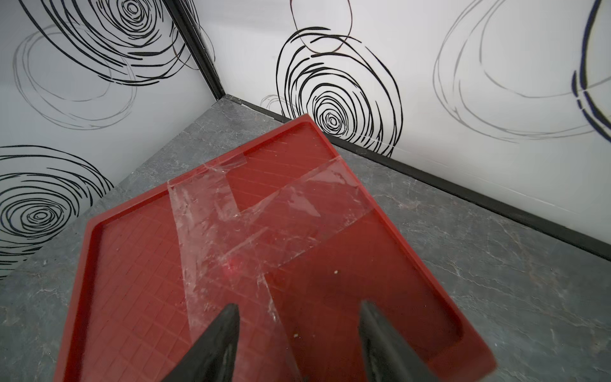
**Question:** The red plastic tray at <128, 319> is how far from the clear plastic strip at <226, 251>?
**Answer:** Around 6.4 centimeters

